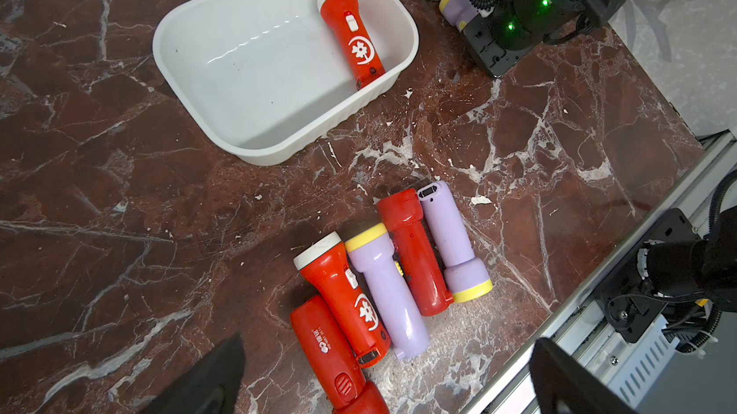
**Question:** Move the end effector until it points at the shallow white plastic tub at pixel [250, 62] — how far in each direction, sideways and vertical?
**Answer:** left: 156 mm, then up: 52 mm

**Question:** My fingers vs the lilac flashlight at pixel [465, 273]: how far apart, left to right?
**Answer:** right: 82 mm

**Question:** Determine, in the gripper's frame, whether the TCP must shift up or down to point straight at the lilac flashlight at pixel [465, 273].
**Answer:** down

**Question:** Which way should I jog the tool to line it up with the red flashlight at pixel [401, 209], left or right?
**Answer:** right

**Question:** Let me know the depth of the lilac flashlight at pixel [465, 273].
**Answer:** 302 mm

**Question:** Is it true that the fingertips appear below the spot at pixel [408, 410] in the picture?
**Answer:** no

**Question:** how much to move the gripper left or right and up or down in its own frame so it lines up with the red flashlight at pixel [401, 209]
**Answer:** right: 16 mm, then down: 70 mm

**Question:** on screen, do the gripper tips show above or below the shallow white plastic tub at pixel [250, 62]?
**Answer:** below

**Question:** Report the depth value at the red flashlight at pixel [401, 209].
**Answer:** 304 mm

